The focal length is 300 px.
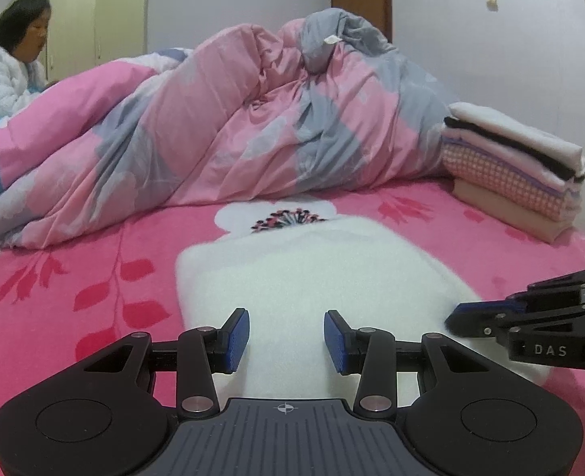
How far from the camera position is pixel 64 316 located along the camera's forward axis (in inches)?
9.59

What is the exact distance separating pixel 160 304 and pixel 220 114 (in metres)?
0.353

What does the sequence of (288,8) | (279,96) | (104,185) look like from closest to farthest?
(104,185)
(279,96)
(288,8)

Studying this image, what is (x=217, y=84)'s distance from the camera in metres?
0.474

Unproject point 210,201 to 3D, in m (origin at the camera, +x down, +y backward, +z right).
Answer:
(-0.060, -0.483, -0.133)

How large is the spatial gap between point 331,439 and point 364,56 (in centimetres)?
75.0

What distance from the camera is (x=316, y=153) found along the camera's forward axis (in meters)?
0.486

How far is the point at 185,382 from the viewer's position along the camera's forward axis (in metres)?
0.068

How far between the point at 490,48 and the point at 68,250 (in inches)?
72.44

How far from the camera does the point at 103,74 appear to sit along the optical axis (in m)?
0.443

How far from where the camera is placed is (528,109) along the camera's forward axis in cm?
101.6

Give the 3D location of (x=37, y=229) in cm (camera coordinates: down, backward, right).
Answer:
(-1.7, -34.3, -39.1)

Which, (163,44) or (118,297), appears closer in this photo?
(118,297)

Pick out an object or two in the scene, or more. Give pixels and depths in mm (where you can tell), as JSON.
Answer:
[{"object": "white fleecy garment", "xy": [306, 271]}, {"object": "pink flowered bedspread", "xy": [84, 287], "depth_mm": 290}]

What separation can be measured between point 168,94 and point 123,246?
248mm

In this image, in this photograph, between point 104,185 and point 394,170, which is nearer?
point 104,185

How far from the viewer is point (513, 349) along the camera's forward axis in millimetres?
128

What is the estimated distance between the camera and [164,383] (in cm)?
18.3
